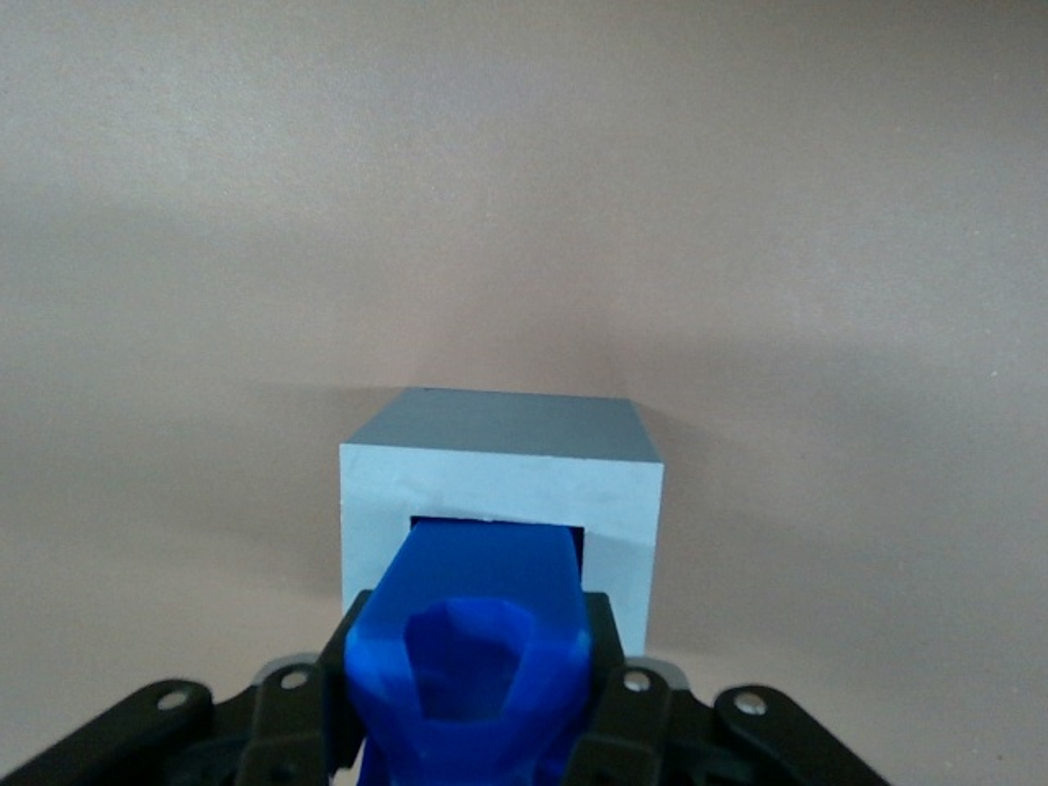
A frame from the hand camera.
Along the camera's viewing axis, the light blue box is 17.2 cm out.
